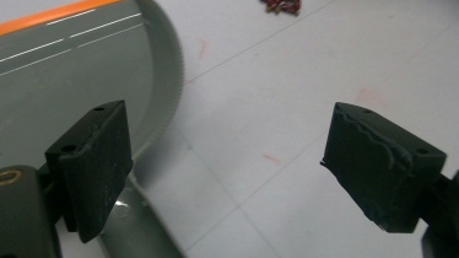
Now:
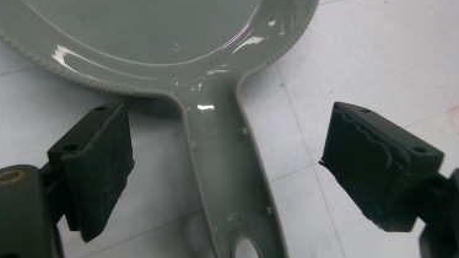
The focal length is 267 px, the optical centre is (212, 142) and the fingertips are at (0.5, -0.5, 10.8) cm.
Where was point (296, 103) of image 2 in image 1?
[207, 159]
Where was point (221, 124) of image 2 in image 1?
[129, 204]
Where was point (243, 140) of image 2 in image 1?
[148, 213]
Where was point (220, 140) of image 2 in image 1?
[131, 218]
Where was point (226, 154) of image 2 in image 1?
[139, 228]
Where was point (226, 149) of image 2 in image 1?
[138, 224]
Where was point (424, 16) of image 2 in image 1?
[291, 54]
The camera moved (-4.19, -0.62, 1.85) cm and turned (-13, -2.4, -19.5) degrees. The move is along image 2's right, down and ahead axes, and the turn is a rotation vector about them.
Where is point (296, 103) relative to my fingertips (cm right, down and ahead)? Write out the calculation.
Same point in image 1: (207, 159)
Lens distortion: small
Without the rotation = (207, 159) rotated by (13, 2.4, 19.5) degrees = (223, 98)
Disparity in x = 223 − 296 = -73 px
Pixels from centre = 223 − 212 = 11 px
Depth = (focal length × move right − pixels from centre × move ahead) / disparity = (267 × (-4.19) − 11 × 1.85) / (-73) = (-1118.73 − 20.35) / (-73) = -1139.08 / (-73) = 15.6 cm
Right of the camera = (x − centre x) × depth / focal length = (296 − 212) × 15.6 / 267 = 4.9 cm
Down from the camera = (y − centre y) × depth / focal length = (103 − 142) × 15.6 / 267 = -2.3 cm
Offset = (right, down, depth) − fingertips = (4.9, -2.3, 15.6) − (0.5, -0.5, 10.8) = (4.4, -1.8, 4.8) cm
Between the fingers? no
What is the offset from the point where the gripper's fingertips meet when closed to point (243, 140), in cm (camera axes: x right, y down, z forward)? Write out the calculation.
Same point in image 1: (148, 213)
Lens distortion: small
Without the rotation = (148, 213) rotated by (13, 2.4, 19.5) degrees = (152, 129)
Disparity in x = 152 − 243 = -91 px
Pixels from centre = 152 − 212 = -60 px
Depth = (focal length × move right − pixels from centre × move ahead) / disparity = (267 × (-4.19) − (-60) × 1.85) / (-91) = (-1118.73 − (-111)) / (-91) = -1007.73 / (-91) = 11.1 cm
Right of the camera = (x − centre x) × depth / focal length = (243 − 212) × 11.1 / 267 = 1.3 cm
Down from the camera = (y − centre y) × depth / focal length = (140 − 142) × 11.1 / 267 = -0.1 cm
Offset = (right, down, depth) − fingertips = (1.3, -0.1, 11.1) − (0.5, -0.5, 10.8) = (0.8, 0.4, 0.3) cm
Between the fingers? yes
